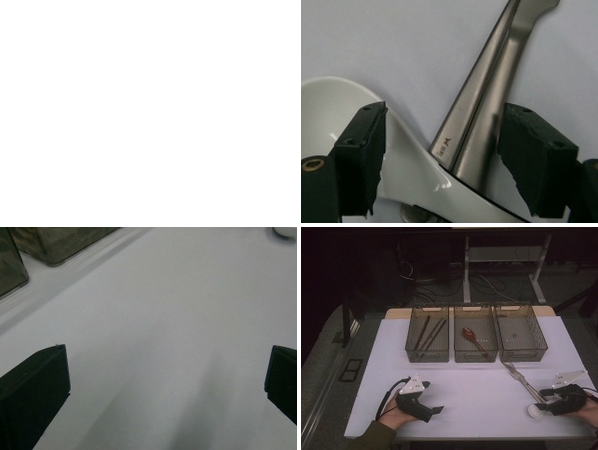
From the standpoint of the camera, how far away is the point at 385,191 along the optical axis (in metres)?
0.089

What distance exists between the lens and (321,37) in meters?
0.127

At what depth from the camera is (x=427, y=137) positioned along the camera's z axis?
0.373 ft

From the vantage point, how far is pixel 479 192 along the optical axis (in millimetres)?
107

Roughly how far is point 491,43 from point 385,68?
5.5 centimetres

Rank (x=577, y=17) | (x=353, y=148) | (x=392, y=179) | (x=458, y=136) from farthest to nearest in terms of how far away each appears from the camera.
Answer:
(x=577, y=17)
(x=458, y=136)
(x=392, y=179)
(x=353, y=148)

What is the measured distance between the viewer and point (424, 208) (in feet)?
0.280

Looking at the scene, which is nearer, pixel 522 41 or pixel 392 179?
pixel 392 179

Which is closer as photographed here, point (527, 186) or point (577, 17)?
point (527, 186)

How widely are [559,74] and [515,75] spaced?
0.070 feet

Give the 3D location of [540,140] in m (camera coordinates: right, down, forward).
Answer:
(0.025, 0.008, 0.072)

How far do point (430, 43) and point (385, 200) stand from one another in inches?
3.12

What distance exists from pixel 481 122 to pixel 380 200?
0.055 meters

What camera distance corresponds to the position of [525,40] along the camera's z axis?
0.422 feet

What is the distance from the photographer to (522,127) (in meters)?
0.082

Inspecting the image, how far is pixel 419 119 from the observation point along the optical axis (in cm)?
11.6

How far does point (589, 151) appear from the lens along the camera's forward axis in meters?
0.116

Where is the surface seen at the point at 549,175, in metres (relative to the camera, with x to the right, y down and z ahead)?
(0.026, 0.017, 0.070)

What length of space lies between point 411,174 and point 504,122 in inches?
1.51

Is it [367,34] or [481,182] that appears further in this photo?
[367,34]

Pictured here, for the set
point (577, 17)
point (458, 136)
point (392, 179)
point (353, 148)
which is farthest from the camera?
point (577, 17)

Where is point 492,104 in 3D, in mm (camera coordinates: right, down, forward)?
(20, -3, 120)

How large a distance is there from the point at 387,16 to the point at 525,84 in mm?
81
